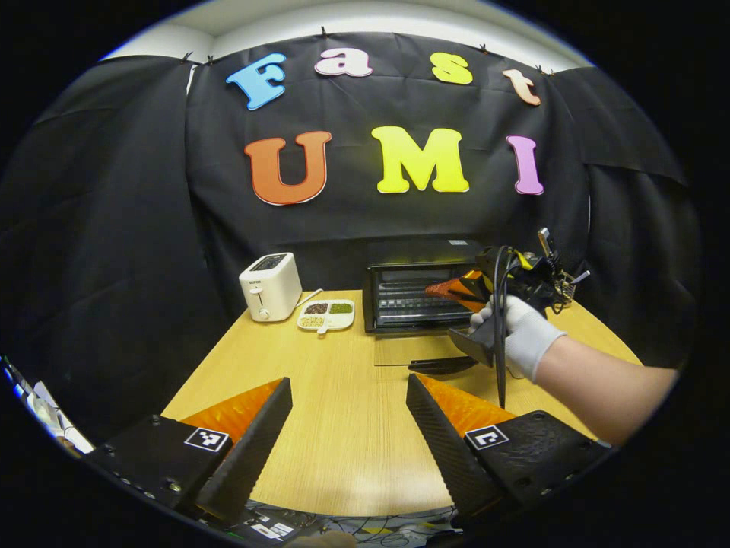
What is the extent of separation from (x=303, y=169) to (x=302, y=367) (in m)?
0.66

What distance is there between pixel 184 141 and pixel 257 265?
60.4 centimetres

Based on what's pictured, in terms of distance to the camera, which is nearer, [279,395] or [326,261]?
[279,395]

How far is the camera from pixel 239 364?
0.45 m

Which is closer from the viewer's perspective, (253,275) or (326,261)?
(253,275)

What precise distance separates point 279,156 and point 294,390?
76.6 centimetres

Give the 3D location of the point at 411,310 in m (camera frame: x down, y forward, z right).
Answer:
(0.099, 0.576, 0.114)

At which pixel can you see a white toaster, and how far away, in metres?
(270, 285), 0.575 metres

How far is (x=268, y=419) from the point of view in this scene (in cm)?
9.4

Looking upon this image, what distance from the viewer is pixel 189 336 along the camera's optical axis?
67.3 centimetres

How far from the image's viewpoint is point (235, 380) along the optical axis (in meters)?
0.41

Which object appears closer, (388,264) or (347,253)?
(388,264)

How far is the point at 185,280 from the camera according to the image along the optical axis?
66.1cm

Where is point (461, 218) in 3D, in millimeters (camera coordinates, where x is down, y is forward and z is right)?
(-221, 780, 339)

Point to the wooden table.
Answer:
(339, 449)

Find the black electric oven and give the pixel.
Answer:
(411,293)

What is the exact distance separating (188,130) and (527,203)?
1289 millimetres

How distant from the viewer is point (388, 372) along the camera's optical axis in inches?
17.19

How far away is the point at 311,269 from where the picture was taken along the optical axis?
0.82 meters

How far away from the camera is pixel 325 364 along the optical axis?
1.522 ft
